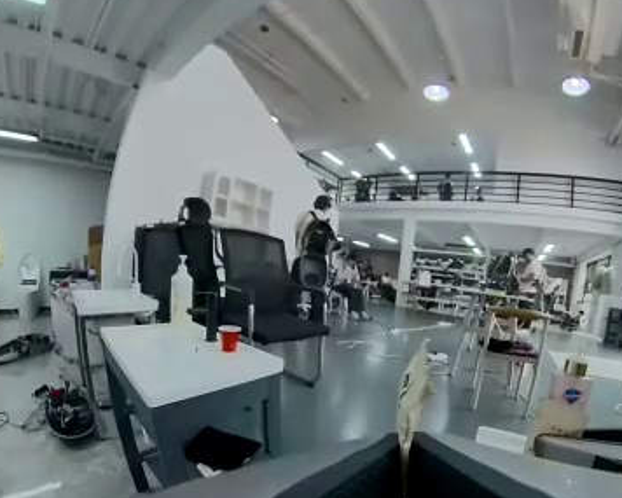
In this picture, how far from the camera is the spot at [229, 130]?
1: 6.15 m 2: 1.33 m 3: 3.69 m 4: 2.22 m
3: 3.69 m
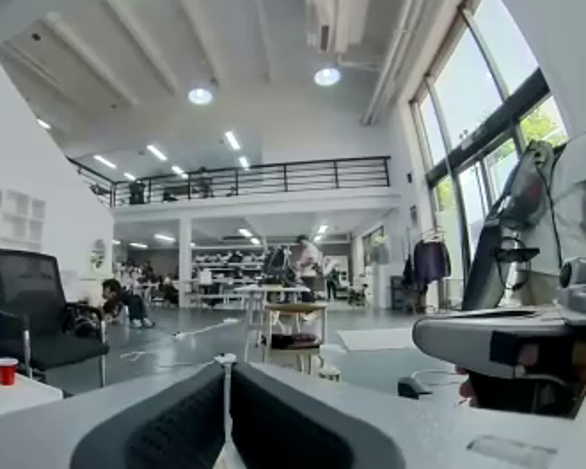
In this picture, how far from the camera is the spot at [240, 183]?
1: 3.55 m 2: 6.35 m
2: 6.35 m
